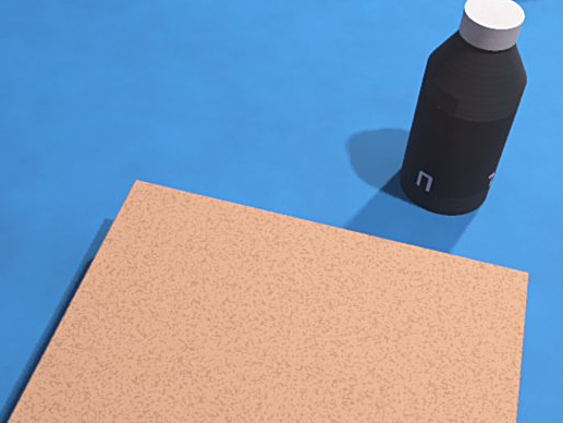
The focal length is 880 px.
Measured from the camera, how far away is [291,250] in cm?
44.2

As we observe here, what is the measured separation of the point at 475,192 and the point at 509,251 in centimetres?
3.9

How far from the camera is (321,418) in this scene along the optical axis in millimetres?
378

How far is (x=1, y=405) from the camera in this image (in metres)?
0.413

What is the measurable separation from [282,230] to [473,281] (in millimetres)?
98

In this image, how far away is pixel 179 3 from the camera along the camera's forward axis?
64.7 centimetres

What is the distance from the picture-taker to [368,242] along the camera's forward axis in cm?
44.9

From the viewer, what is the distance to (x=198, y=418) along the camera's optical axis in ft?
1.225

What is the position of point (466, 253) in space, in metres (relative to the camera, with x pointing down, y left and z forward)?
(0.024, -0.105, 0.500)

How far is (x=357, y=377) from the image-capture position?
0.393 meters

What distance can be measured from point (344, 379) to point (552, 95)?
1.000 feet

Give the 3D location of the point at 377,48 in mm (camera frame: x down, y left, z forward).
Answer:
(-115, -68, 626)

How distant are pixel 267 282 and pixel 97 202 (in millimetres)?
134

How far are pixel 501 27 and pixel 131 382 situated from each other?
0.247 meters

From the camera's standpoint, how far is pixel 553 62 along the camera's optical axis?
629 millimetres

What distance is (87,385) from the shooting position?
38.0cm

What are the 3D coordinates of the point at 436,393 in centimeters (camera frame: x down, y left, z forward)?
(8.1, -6.9, 39.1)
